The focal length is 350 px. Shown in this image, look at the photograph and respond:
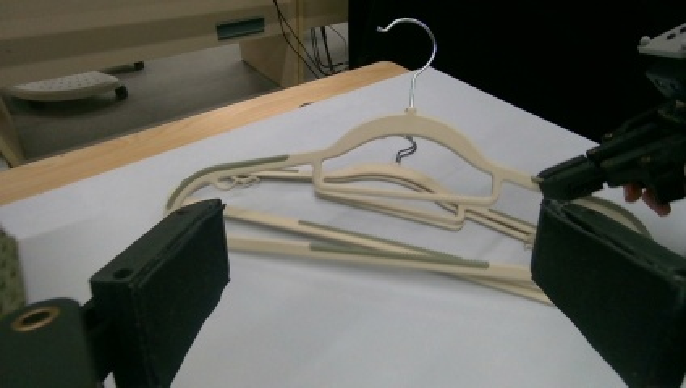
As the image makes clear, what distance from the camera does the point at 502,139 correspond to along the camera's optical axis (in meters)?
0.473

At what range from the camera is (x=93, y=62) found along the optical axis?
1.186m

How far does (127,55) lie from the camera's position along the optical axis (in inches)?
48.84

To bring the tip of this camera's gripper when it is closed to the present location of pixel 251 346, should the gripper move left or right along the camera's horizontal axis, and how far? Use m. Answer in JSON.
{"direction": "left", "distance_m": 0.075}

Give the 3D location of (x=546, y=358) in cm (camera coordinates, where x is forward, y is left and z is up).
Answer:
(25.4, -14.8, -12.0)

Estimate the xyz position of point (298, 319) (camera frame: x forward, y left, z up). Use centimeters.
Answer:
(26.5, 3.4, -9.5)

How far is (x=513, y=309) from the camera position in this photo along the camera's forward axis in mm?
282

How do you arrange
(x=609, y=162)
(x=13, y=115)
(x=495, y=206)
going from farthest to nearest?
(x=13, y=115) > (x=495, y=206) > (x=609, y=162)

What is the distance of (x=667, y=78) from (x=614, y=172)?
81 millimetres

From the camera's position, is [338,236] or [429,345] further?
[338,236]

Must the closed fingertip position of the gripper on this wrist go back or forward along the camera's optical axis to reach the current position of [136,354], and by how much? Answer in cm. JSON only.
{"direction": "back", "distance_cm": 5.3}

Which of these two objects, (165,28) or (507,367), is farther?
(165,28)

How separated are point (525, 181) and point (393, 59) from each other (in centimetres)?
133.5

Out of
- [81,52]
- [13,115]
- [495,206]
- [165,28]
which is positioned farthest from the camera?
[13,115]

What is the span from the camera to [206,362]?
237 mm

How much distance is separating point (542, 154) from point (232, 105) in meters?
0.444

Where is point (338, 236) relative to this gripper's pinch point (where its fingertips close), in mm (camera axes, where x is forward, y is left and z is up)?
(208, 14, -32)

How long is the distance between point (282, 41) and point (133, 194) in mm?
1561

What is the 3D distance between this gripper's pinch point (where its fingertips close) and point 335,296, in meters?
0.184

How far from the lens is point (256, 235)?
32.5cm

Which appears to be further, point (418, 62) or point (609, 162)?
point (418, 62)

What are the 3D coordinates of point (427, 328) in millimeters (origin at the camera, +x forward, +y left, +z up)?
(266, -64, -102)

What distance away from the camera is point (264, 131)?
45.2cm

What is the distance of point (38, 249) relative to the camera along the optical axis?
11.66 inches

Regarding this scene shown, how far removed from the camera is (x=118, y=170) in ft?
1.246

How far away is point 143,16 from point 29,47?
342 mm

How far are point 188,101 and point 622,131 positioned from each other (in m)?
1.786
